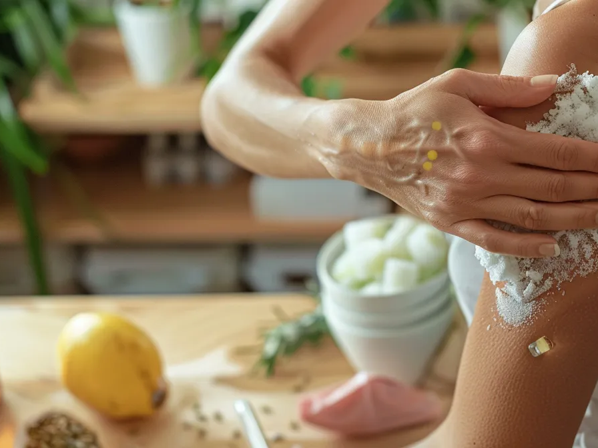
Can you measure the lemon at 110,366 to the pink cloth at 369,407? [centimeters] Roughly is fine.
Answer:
It's about 17 cm.
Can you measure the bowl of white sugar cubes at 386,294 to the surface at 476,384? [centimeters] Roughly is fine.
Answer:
It's about 22 cm.
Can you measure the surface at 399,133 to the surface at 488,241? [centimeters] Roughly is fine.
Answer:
It's about 7 cm.
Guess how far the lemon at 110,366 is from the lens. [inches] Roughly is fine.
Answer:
41 in.
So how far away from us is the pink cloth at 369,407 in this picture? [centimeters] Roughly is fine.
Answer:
Roughly 102 cm.
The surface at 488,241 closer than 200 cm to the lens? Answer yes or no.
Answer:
Yes
